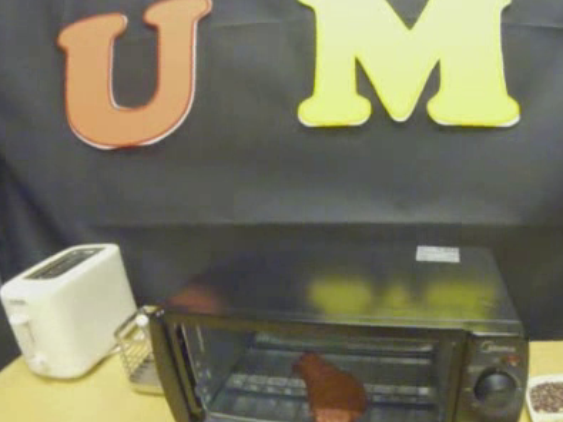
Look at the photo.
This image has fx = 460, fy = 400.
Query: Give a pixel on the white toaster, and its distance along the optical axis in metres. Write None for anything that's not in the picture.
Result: x=67, y=308, 0.592m
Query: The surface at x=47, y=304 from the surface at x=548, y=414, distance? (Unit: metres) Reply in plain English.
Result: Close to 0.666m.
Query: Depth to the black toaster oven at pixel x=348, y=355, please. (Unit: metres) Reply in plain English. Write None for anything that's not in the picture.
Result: It's about 0.547m away.
